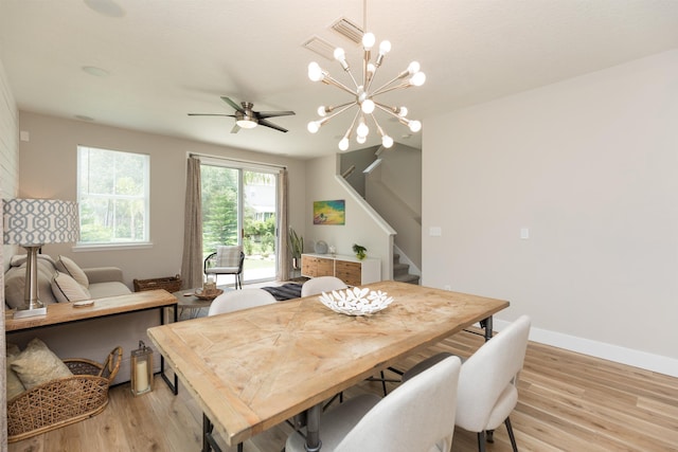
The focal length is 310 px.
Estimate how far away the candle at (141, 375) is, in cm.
220.1
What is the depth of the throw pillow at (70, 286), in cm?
236.1
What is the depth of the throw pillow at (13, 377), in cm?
180.2
